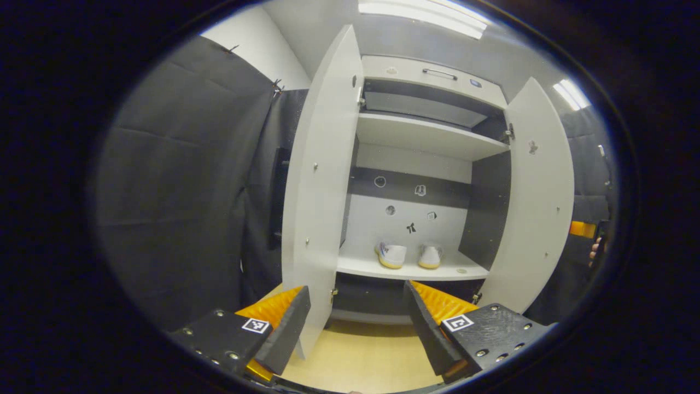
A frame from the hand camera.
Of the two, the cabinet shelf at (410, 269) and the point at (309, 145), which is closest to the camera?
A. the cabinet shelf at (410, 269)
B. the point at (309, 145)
B
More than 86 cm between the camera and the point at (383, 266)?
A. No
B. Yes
A
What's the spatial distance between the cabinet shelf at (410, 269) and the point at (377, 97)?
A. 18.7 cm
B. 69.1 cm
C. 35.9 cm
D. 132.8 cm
B
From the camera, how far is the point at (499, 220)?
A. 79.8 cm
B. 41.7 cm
B
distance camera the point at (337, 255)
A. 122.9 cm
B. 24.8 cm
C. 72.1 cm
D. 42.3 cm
D
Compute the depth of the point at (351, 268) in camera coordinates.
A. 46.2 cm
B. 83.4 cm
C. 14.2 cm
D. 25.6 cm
A
